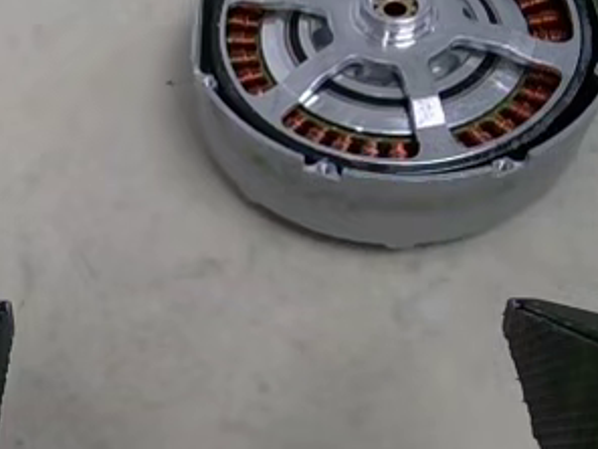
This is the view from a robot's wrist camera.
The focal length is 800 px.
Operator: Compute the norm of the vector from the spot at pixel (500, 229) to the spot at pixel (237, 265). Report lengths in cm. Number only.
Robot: 5.6
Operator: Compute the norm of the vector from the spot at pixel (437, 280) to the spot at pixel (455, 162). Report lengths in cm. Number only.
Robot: 2.6
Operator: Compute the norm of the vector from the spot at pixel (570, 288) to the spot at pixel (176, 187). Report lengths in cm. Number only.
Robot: 8.5
